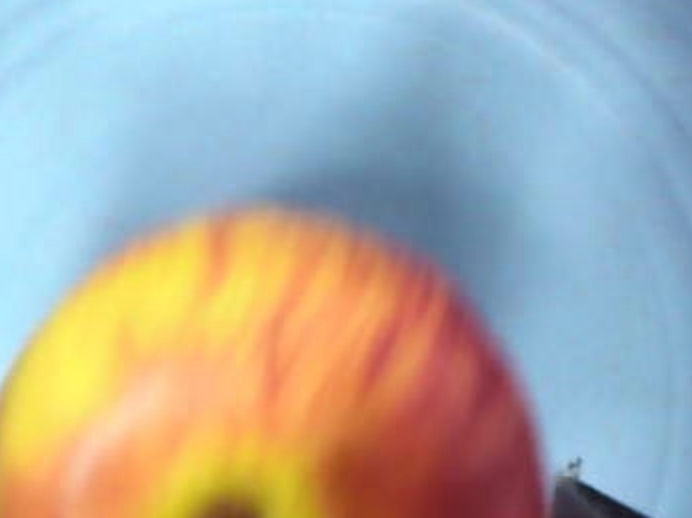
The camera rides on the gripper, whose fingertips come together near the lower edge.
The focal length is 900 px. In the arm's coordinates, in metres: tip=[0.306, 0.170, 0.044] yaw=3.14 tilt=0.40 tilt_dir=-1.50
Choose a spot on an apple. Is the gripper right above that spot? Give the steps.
Apple: at (265, 493)
Where the gripper would land: (251, 499)
Error right in the image ≈ 0.002 m
Error up in the image ≈ 0.006 m
Image right, in the arm's axes = (cos(yaw), sin(yaw)) = (cos(3.14), sin(3.14)) = (-1.000, 0.002)
Image up, in the arm's axes = (-sin(yaw), cos(yaw)) = (-0.002, -1.000)
Move = error right · image right + error up · image up = 0.002 · (-1.000, 0.002) + 0.006 · (-0.002, -1.000) = (-0.002, -0.006) m
Goal = tip + move = (0.306, 0.170) + (-0.002, -0.006) = (0.304, 0.164) m
Length of the move = √((-0.002)² + (-0.006)²) = 0.006 m
Lined up (within 0.02 m)? 0.006 < 0.02, so yes
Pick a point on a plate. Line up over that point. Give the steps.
Plate: at (257, 29)
Where the gripper would land: (251, 499)
Error right in the image ≈ 0.000 m
Error up in the image ≈ 0.080 m
Image right, in the arm's axes = (cos(yaw), sin(yaw)) = (cos(3.14), sin(3.14)) = (-1.000, 0.002)
Image up, in the arm's axes = (-sin(yaw), cos(yaw)) = (-0.002, -1.000)
Move = error right · image right + error up · image up = 0.000 · (-1.000, 0.002) + 0.080 · (-0.002, -1.000) = (0.000, -0.080) m
Goal = tip + move = (0.306, 0.170) + (0.000, -0.080) = (0.306, 0.090) m
Length of the move = √(0.000² + (-0.080)²) = 0.080 m
Lined up before the move (within 0.02 m)? 0.080 ≥ 0.02, so no
